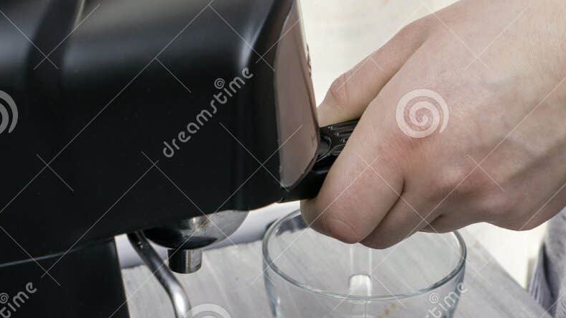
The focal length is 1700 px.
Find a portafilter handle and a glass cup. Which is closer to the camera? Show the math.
Portafilter handle: at (322, 159), depth ≈ 71.5 cm
Glass cup: at (360, 302), depth ≈ 83.6 cm
Comparison: 71.5 < 83.6
Closer to the camera: portafilter handle
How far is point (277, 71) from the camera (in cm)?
64.2
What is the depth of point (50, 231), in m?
0.622
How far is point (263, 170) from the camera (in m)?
0.653
